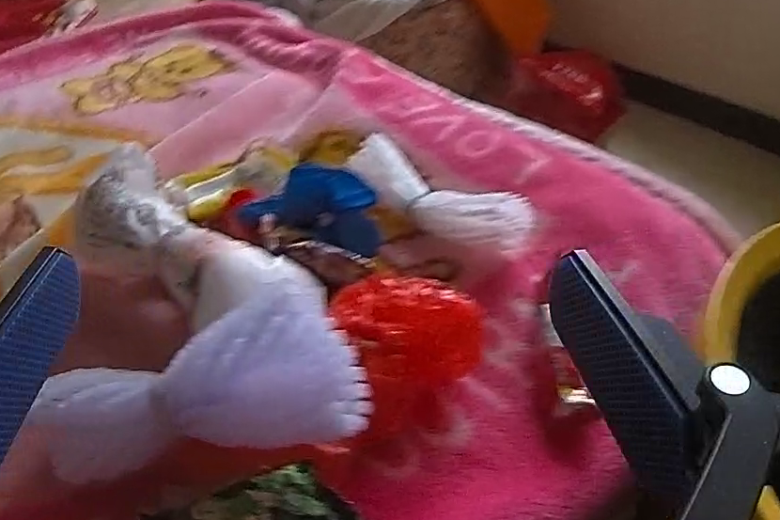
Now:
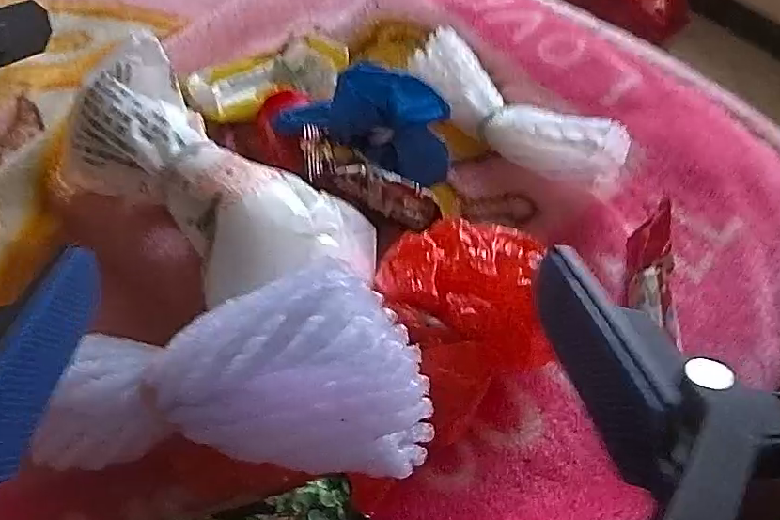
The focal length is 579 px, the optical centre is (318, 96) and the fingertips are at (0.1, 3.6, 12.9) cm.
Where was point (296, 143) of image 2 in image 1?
[255, 228]
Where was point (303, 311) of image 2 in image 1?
[270, 320]
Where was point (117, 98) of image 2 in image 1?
[115, 194]
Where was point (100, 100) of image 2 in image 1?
[100, 196]
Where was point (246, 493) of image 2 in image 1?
[235, 475]
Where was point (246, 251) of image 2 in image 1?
[225, 298]
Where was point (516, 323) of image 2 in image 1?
[435, 342]
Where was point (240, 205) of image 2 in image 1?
[218, 264]
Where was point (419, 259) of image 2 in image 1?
[356, 301]
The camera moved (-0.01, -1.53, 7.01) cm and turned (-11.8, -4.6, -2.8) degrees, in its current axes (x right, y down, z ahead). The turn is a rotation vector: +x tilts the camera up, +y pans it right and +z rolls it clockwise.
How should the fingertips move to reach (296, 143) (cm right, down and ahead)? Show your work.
In image 1: (255, 228)
Lens distortion: too large to triangulate
Depth by eye ≈ 26.9 cm
Right of the camera = (x - centre x) · depth / focal length = (296 - 318) · 26.9 / 579 = -1.0 cm
Down from the camera = (y - centre y) · depth / focal length = (143 - 96) · 26.9 / 579 = 2.2 cm
From the fingertips = (right, down, depth) - fingertips = (-1.0, 2.2, 26.9) - (0.1, 3.6, 12.9) = (-1.1, -1.4, 14.0) cm
If I closed now, would that point be between the fingertips? no
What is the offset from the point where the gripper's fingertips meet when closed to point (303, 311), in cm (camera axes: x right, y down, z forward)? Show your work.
In image 1: (270, 320)
Lens distortion: small
With the camera's turn undone = (270, 320) rotated by (11.8, 4.6, 2.8) degrees = (311, 189)
Parallax in y = 189 - 311 = -122 px
Pixels from centre = 189 - 96 = 93 px
Depth = (focal length · move down - pixels from centre · move ahead) / parallax = (579 · (-1.53) - 93 · 7.01) / (-122) = (-885.87 - 651.93) / (-122) = -1537.8 / (-122) = 12.6 cm
Right of the camera ≈ -0.3 cm
Down from the camera ≈ 4.9 cm
From the fingertips = (right, down, depth) - fingertips = (-0.3, 4.9, 12.6) - (0.1, 3.6, 12.9) = (-0.4, 1.3, -0.3) cm
If I closed now, would that point be between the fingertips? maybe
